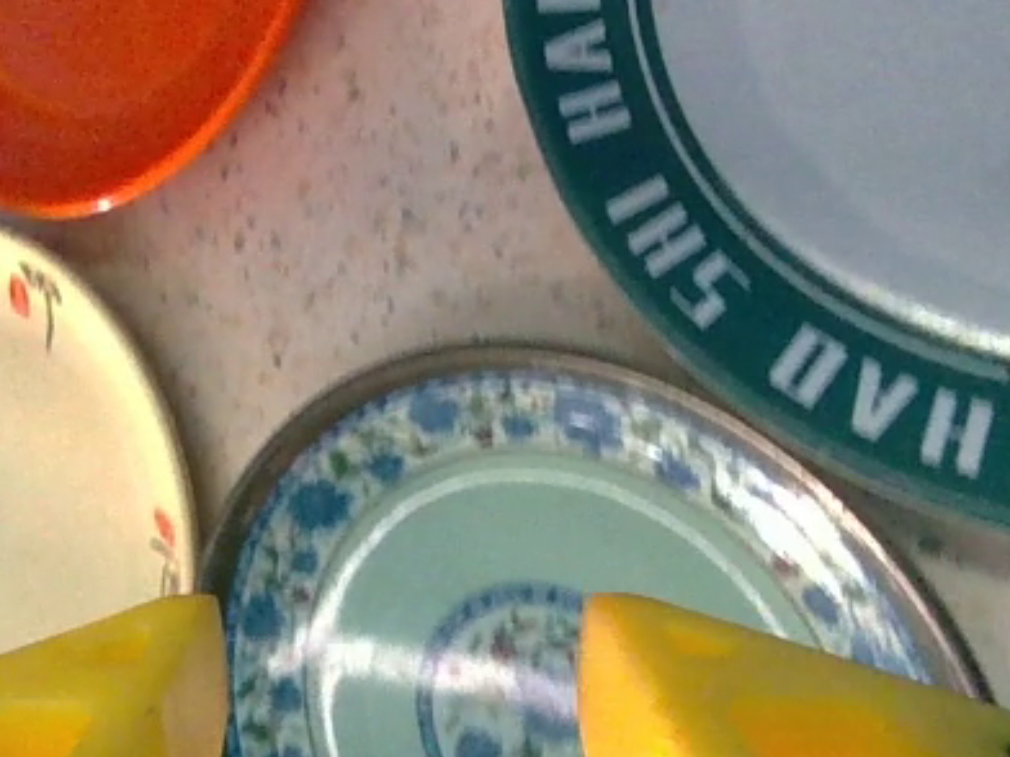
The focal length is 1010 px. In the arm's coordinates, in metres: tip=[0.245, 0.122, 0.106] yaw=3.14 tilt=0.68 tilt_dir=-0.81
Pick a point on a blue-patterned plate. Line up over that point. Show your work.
Blue-patterned plate: pixel (537, 521)
Where the gripper would land: (659, 481)
Gap right in the image ≈ -0.025 m
Gap up in the image ≈ -0.010 m
Image right, in the arm's axes = (cos(yaw), sin(yaw)) = (cos(3.14), sin(3.14)) = (-1.000, 0.002)
Image up, in the arm's axes = (-sin(yaw), cos(yaw)) = (-0.002, -1.000)
Move = gap right × image right + gap up × image up = -0.025 × (-1.000, 0.002) + (-0.010) × (-0.002, -1.000) = (0.025, 0.010) m
Goal = tip + move = (0.245, 0.122) + (0.025, 0.010) = (0.270, 0.132) m
Distance to move = √(0.025² + 0.010²) = 0.027 m
Lined up before moving (within 0.02 m)? 0.027 ≥ 0.02, so no
